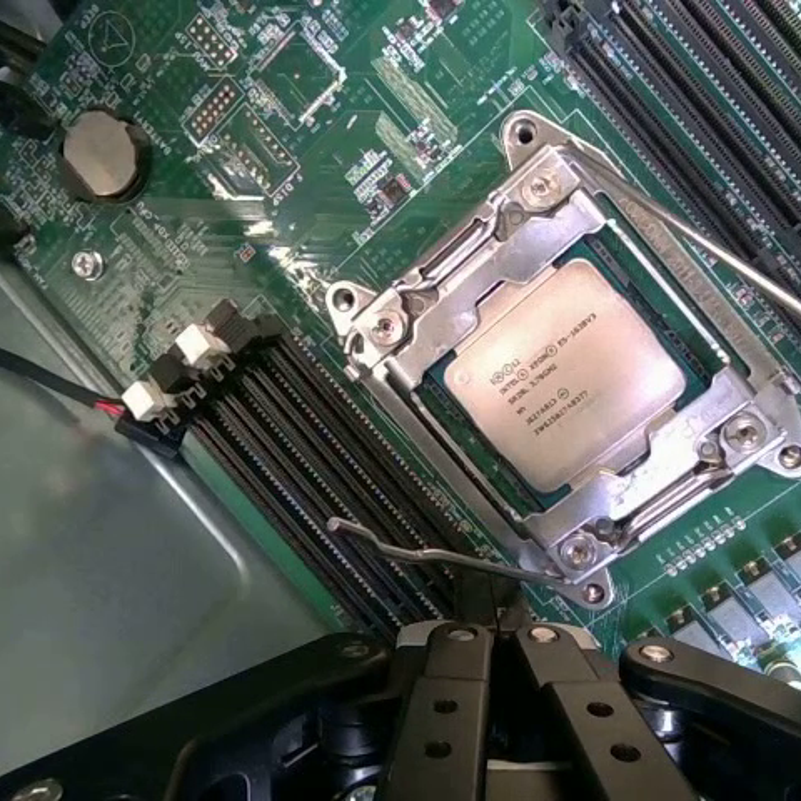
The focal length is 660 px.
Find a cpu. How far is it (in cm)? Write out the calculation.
Pixel: (566, 372)
Endpoints: (495, 445), (639, 319)
Size in pixels = sqrt((639 - 495)^2 + (445 - 319)^2) = 191 px
Real size: about 4.2 cm
Depth = focal length * real size / size in pixels = 660 * 4.2 / 191 = 14.5 cm
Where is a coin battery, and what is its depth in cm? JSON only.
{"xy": [105, 154], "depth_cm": 15.8}
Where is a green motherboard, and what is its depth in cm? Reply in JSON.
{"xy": [322, 100], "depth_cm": 15.2}
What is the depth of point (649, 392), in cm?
14.4
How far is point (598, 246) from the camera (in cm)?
14.4
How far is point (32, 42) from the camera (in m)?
0.17
